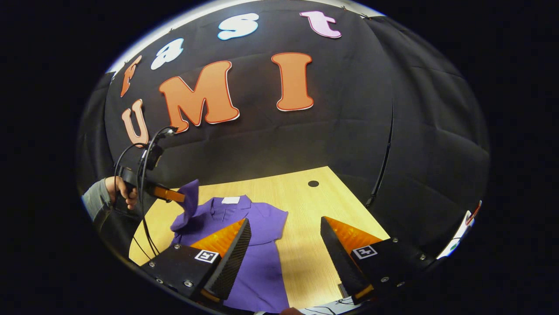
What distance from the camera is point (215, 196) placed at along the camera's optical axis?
65.1 cm

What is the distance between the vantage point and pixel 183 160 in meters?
0.60

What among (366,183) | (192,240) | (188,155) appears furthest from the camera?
(366,183)

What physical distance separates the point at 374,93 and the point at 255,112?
593mm

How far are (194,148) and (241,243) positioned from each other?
2.033 ft

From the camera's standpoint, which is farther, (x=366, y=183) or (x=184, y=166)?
(x=366, y=183)

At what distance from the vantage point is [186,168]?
0.64 meters

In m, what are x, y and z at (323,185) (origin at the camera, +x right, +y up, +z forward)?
(0.209, -0.130, 0.650)

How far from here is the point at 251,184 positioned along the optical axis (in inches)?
28.84

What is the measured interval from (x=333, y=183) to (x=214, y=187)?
644 mm

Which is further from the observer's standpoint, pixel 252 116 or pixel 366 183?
pixel 366 183

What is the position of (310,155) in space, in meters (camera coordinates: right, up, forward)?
(0.161, 0.036, 0.728)

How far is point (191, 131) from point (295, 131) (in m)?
0.47

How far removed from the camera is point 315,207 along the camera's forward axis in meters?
0.52

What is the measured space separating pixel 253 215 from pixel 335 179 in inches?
17.56

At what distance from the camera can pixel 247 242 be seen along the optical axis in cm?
12.1

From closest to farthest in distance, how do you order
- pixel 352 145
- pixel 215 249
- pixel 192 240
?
pixel 215 249, pixel 192 240, pixel 352 145

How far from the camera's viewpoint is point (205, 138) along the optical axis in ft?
1.82

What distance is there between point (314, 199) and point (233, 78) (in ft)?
2.08

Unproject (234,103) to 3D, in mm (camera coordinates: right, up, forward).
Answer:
(-177, 254, 486)

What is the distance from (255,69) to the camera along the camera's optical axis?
1.345 ft

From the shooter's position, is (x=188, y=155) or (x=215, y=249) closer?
(x=215, y=249)

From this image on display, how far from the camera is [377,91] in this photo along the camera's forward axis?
1.614ft
